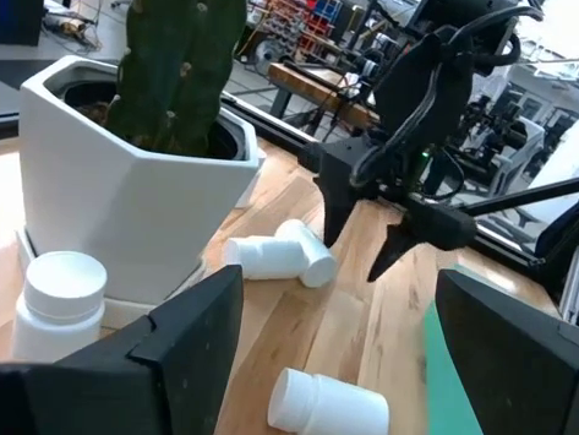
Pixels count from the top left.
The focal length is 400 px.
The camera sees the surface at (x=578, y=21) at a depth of 3403 mm.
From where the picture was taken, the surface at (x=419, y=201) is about 352 mm away.
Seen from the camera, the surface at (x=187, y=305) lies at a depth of 80 mm.
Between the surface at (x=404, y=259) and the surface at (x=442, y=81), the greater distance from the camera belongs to the surface at (x=404, y=259).
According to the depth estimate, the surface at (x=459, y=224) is 319 mm from the camera.
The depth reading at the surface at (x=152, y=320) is 73 mm.
